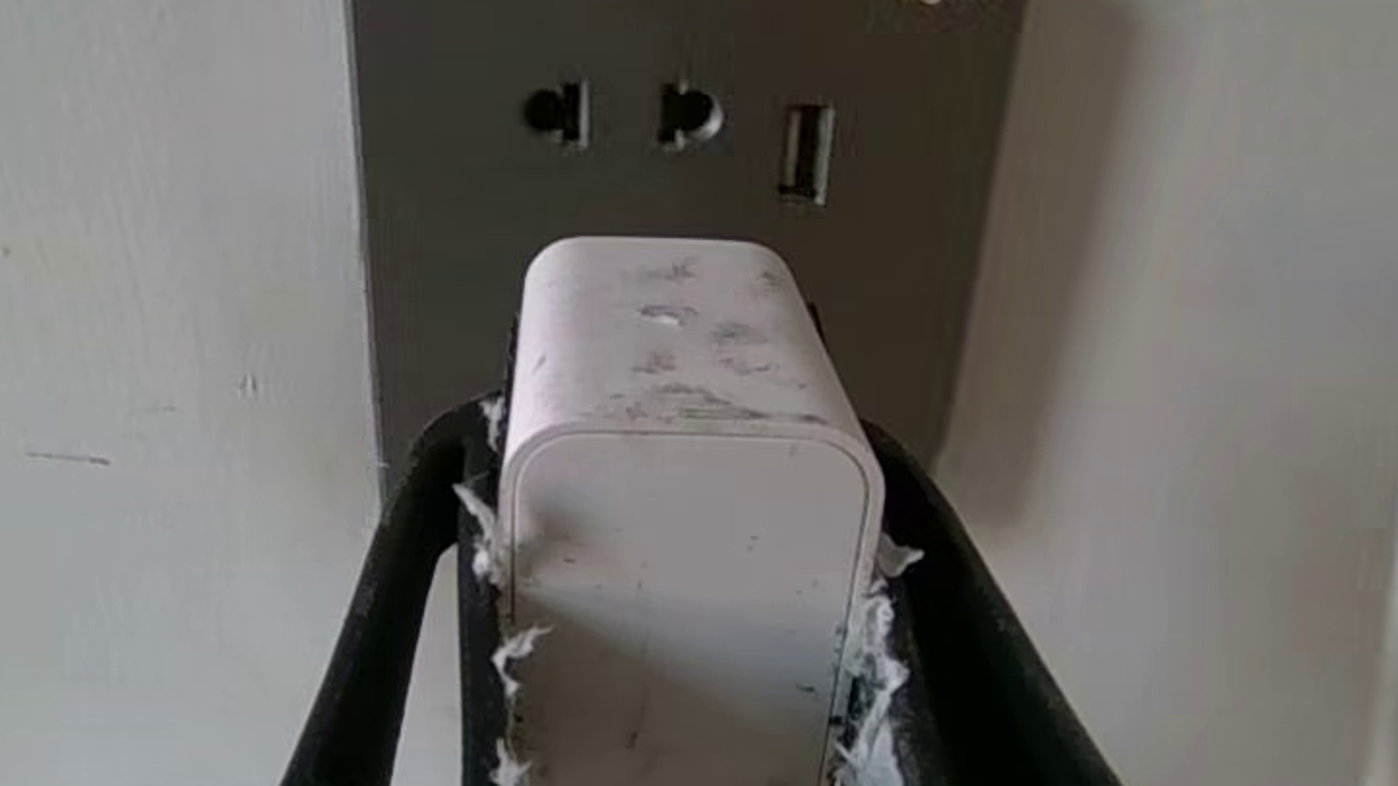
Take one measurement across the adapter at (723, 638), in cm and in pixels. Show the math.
True span ≈ 2.8 cm
Edge pixels: (502, 613), (854, 653)
Apparent span = sqrt((854 - 502)^2 + (653 - 613)^2) = 354 px
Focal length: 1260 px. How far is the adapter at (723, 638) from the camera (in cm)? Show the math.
Depth = focal length * true span / apparent span = 1260 * 2.8 / 354 = 10.0 cm
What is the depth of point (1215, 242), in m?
0.184
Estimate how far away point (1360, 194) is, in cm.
18.1
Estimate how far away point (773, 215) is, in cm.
17.3
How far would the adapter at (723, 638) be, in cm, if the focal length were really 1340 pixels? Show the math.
Depth = focal length * true span / apparent span = 1340 * 2.8 / 354 = 10.6 cm
